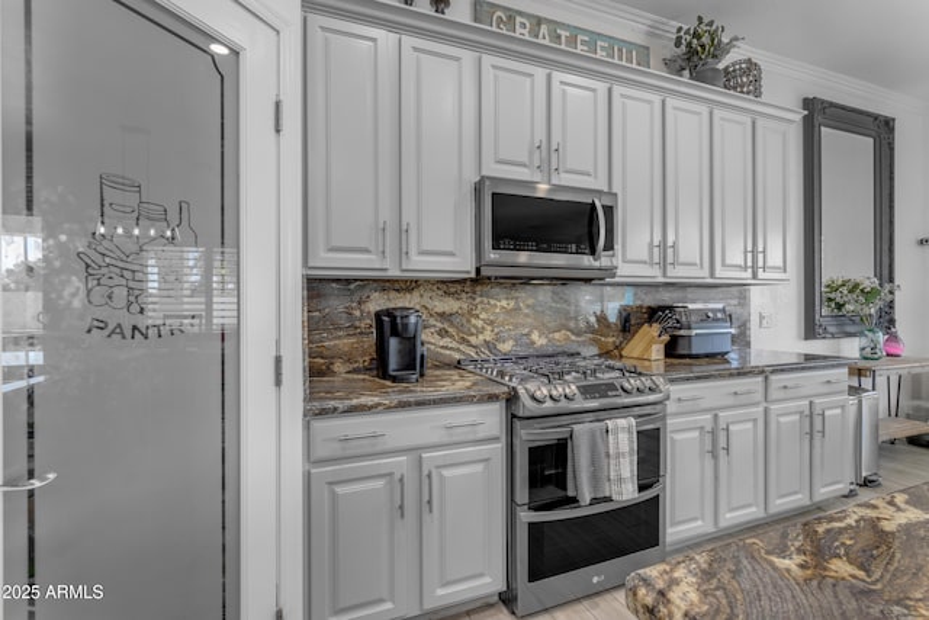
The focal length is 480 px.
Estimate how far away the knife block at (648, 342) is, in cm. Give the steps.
Opposite edges: (620, 351), (664, 351)
Real size ~ 26.2 cm
Apparent size = 664 - 620 = 44 px
Distance = focal length * real size / apparent size = 480 * 26.2 / 44 = 285.8 cm
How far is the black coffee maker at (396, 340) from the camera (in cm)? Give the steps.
Opposite edges: (398, 307), (402, 382)
Real size ~ 33.0 cm
Apparent size = sqrt((402 - 398)**2 + (382 - 307)**2) = 75 px
Distance = focal length * real size / apparent size = 480 * 33.0 / 75 = 211.2 cm
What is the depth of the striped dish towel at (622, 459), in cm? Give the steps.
Opposite edges: (621, 418), (624, 500)
Real size ~ 35.7 cm
Apparent size = sqrt((624 - 621)**2 + (500 - 418)**2) = 82 px
Distance = focal length * real size / apparent size = 480 * 35.7 / 82 = 209.0 cm
